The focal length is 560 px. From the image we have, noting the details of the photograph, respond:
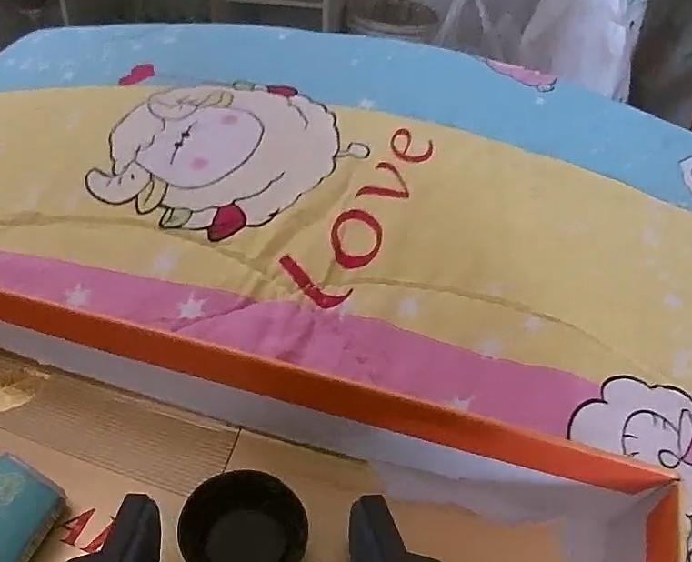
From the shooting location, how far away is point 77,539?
0.12 metres

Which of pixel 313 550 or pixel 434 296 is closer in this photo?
pixel 313 550

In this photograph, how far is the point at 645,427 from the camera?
16.3 centimetres

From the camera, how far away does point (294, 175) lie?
22.5cm

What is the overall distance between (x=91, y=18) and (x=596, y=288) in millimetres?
1880

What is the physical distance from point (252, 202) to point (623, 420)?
0.504 feet

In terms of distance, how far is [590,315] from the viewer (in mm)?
192

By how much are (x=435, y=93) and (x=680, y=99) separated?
3.926 feet

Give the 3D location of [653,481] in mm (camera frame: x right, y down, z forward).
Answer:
(75, 44, 114)

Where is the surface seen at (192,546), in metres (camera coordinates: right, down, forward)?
(-0.034, 0.061, 0.115)

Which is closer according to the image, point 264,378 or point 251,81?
point 264,378

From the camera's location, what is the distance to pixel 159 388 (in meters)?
0.14

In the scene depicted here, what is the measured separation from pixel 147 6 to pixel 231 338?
1.87m

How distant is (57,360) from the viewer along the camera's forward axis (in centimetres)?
14.6

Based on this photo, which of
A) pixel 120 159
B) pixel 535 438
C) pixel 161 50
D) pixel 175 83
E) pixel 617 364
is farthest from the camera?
pixel 161 50

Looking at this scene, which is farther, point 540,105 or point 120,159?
point 540,105

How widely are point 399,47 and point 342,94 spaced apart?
7.9cm

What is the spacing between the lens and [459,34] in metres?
1.06

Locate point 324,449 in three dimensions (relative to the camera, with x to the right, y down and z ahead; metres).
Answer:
(-0.005, 0.044, 0.142)

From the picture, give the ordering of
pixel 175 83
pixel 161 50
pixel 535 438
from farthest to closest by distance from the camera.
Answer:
pixel 161 50 > pixel 175 83 > pixel 535 438

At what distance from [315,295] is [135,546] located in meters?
0.11

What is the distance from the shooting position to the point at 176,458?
0.446 ft

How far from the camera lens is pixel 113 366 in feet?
0.46
